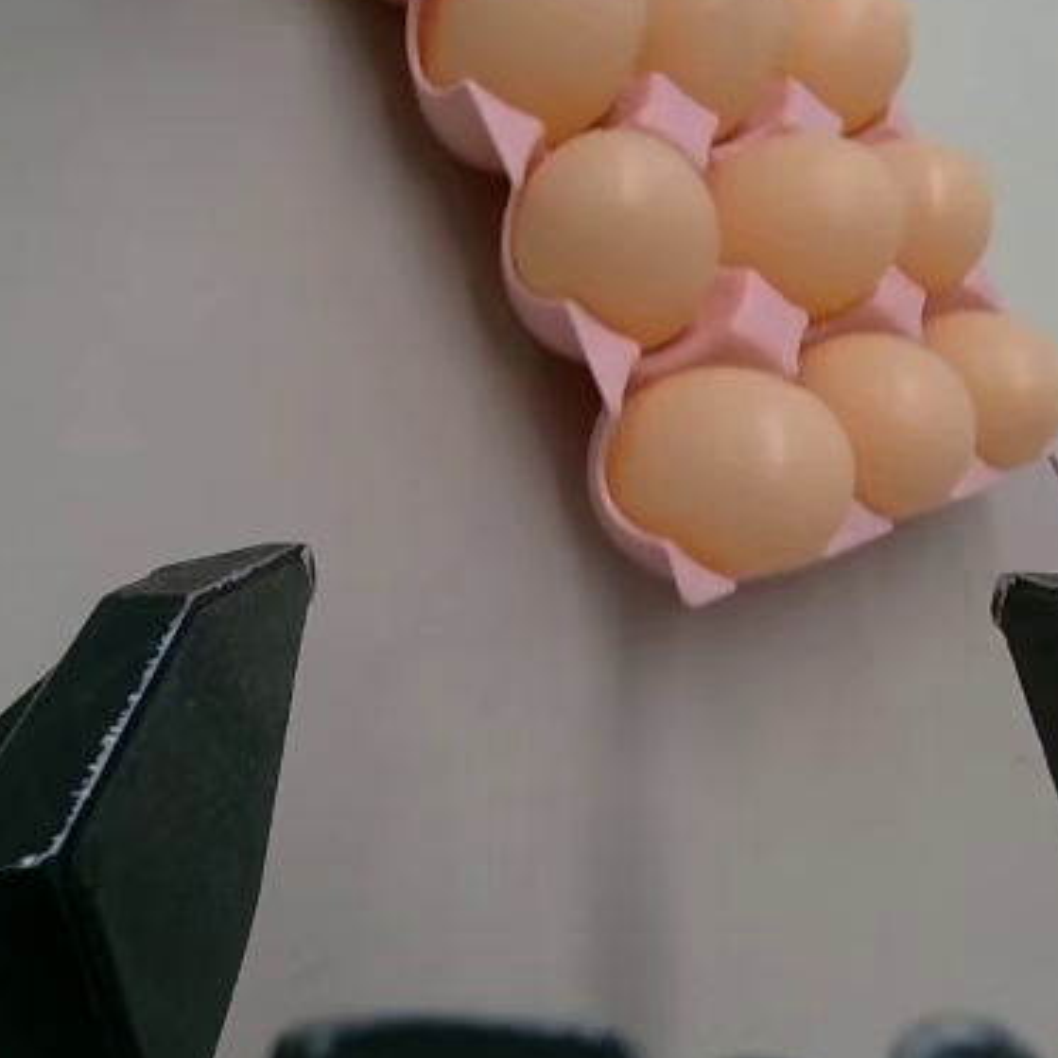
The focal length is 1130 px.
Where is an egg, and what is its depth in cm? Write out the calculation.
Location: (730, 466)
Opposite edges: (627, 402), (837, 526)
Size in the image = sqrt((837 - 627)^2 + (526 - 402)^2) = 244 px
Real size: about 4.3 cm
Depth = focal length * real size / size in the image = 1130 * 4.3 / 244 = 19.9 cm
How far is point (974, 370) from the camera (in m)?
0.248
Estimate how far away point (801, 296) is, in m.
0.230
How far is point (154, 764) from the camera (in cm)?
6.6
